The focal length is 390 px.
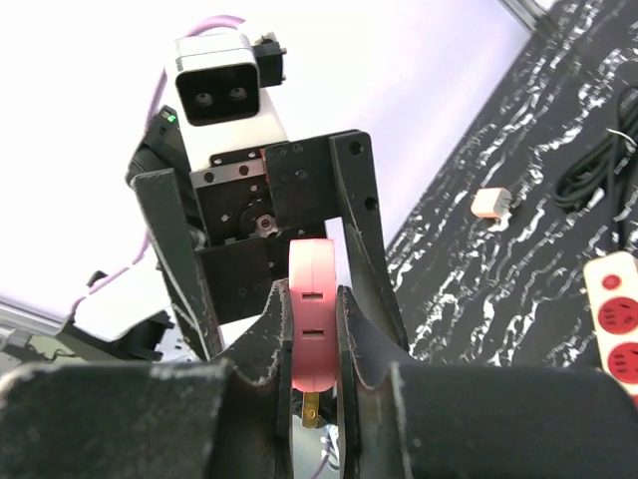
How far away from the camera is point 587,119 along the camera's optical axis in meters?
0.532

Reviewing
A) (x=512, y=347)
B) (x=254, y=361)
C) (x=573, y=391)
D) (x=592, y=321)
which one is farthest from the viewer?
(x=512, y=347)

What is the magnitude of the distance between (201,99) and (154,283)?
23.8 centimetres

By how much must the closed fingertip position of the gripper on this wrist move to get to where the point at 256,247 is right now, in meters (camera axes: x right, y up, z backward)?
(-0.038, 0.017, -0.083)

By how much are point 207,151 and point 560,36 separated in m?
0.713

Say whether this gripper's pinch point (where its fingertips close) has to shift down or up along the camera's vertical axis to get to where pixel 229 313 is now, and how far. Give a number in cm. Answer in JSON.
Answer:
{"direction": "down", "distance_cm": 2.3}

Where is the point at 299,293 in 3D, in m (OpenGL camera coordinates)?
(-0.008, -0.017, -0.132)

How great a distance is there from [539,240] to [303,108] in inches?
18.83

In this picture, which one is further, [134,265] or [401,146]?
[401,146]

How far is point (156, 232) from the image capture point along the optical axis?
7.59 inches

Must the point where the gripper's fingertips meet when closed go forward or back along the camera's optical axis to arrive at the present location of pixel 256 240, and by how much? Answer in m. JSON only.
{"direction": "forward", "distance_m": 0.083}

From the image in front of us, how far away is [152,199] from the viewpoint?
19.4 centimetres

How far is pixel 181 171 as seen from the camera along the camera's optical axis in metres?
0.268

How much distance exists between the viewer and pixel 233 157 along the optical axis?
0.226 meters

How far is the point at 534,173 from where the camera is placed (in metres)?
0.567

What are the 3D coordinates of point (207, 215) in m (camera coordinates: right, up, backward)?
(-0.068, 0.017, -0.229)

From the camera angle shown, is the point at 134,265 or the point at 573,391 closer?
the point at 573,391

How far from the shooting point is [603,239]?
435 millimetres

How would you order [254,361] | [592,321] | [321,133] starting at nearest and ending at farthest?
[254,361], [592,321], [321,133]

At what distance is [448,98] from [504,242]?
0.388 meters

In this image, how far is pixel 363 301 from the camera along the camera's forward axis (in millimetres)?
219

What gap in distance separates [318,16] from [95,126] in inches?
17.41

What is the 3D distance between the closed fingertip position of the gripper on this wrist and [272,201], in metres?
0.097

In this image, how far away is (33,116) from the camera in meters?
0.652

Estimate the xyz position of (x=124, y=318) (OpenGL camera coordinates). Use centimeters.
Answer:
(-21.9, -8.2, -42.6)

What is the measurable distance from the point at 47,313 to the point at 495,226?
846mm

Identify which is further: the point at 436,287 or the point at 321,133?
the point at 321,133
